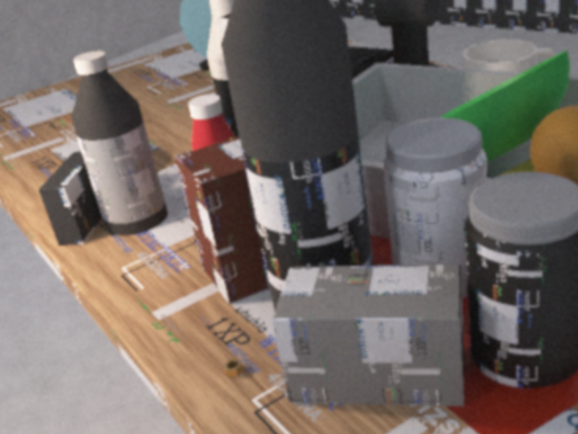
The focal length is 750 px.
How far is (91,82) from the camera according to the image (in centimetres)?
73.6

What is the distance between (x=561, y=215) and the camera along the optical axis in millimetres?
449

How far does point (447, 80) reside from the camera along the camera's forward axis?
0.88 meters

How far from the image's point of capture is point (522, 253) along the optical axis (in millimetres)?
453

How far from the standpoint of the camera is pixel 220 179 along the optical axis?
604 mm

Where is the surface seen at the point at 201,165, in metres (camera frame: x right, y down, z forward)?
(-0.073, -0.043, 0.629)

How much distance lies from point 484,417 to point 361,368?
0.09 metres

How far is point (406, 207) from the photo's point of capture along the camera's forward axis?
0.57 m

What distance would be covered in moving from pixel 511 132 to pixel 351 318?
0.28m

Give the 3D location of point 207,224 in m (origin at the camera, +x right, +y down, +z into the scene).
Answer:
(-0.068, 0.007, 0.626)

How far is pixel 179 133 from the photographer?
1.03m

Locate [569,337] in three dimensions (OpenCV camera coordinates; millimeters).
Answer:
(186, 80, 486)

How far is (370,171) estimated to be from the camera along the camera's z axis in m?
0.68

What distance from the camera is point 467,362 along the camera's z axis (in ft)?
1.78
